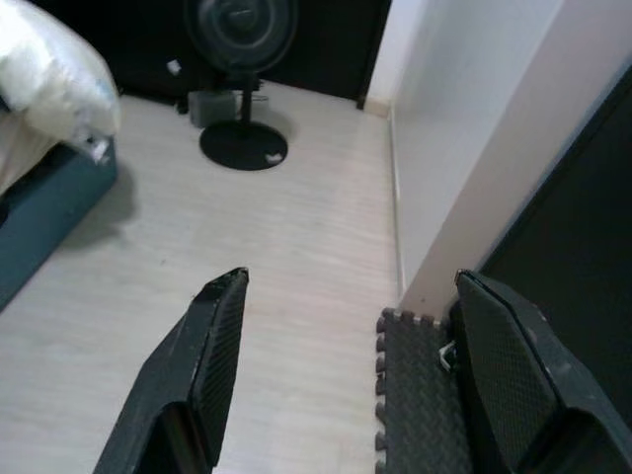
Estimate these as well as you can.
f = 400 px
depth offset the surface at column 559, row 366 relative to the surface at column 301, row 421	-29.9 inches
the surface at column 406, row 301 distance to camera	41.0 inches
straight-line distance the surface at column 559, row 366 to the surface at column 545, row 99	27.5 inches
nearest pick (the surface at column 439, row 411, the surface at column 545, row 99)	the surface at column 545, row 99
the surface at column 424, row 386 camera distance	36.3 inches
